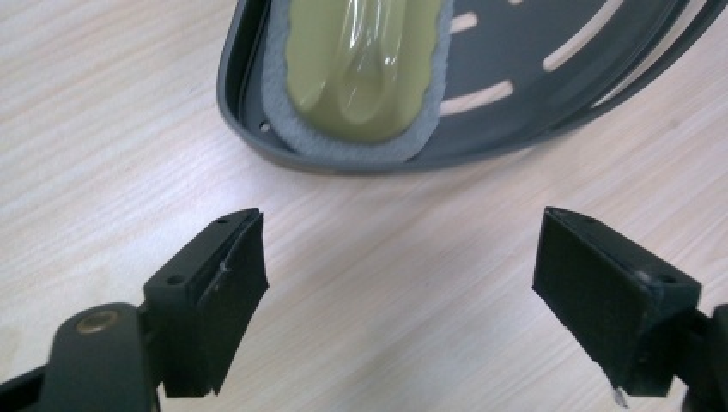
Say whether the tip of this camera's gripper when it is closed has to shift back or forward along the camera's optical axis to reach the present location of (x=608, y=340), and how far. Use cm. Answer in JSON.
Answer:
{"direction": "back", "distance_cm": 4.0}

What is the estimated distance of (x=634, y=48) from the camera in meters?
0.21

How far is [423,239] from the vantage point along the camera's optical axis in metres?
0.19

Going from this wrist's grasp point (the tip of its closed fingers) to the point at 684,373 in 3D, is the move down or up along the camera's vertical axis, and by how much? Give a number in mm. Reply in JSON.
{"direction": "down", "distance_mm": 23}

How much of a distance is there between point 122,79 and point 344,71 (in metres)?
0.10

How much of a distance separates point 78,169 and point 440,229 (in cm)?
17.1

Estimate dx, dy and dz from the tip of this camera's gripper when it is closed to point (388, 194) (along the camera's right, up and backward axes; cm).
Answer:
(0.3, 1.2, -7.4)

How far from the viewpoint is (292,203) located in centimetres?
17.9

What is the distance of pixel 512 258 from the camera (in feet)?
0.65

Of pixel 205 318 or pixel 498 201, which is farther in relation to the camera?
pixel 498 201

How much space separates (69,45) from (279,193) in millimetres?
112

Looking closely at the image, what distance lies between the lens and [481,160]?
195mm

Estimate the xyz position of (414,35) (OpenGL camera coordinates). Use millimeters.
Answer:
(22, 71, -154)

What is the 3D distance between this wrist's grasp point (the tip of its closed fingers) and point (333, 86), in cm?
6.5

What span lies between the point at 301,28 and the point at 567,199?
0.16m

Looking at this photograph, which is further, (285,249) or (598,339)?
(285,249)

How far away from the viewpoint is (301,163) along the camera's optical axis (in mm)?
150

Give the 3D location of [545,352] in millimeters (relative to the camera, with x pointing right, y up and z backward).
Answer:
(99, -80, -201)

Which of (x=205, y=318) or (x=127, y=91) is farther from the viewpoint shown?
(x=127, y=91)

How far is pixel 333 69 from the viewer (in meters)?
0.14

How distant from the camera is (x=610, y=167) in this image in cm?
20.8

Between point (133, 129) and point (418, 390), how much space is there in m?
0.19

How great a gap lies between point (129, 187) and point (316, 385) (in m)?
0.13

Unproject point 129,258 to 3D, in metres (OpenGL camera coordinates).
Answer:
(-0.105, -0.024, -0.167)

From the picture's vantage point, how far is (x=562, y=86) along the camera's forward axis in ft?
0.66
